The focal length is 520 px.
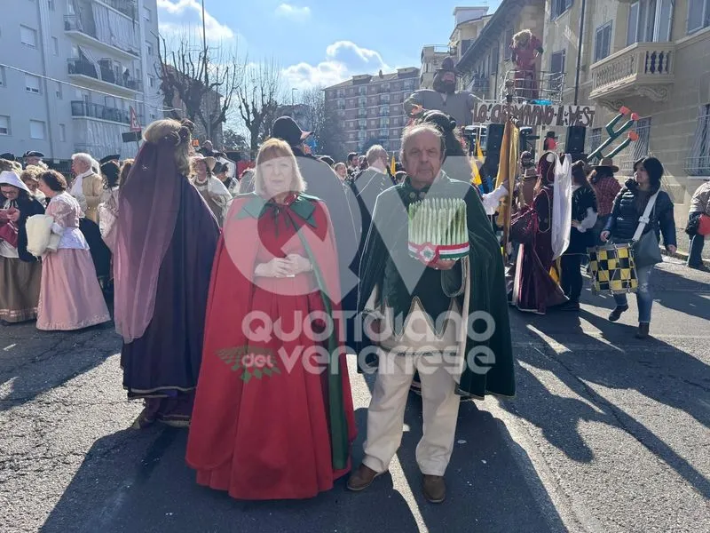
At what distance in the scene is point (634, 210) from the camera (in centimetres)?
603

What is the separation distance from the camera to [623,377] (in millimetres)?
4836

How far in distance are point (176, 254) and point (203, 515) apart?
1.65 m

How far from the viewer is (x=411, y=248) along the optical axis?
259cm

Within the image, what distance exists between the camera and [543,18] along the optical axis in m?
24.6

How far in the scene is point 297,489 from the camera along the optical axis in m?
2.81

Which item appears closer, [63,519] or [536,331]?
[63,519]

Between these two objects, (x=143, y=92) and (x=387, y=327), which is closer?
(x=387, y=327)

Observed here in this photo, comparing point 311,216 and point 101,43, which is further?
point 101,43

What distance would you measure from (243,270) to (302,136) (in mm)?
2317

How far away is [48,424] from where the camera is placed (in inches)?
152

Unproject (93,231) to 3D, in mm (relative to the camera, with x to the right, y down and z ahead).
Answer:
(-3494, -469, 6973)

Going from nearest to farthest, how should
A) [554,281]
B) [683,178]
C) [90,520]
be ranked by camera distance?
[90,520]
[554,281]
[683,178]

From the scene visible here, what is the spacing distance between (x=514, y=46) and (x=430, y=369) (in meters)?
10.6

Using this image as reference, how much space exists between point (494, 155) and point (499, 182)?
2.30 metres

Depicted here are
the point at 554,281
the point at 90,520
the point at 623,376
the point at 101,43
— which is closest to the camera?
the point at 90,520

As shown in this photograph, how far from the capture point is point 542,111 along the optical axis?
38.4ft

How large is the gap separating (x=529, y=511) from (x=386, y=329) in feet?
4.13

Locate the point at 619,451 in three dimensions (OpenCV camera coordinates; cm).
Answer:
(177, 124, 349)

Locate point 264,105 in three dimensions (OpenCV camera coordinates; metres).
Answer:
(-5.68, -10.15, 32.88)

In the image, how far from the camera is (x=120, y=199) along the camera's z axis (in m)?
3.49

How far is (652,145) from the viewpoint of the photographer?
14977mm

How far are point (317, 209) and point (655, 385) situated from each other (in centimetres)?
359
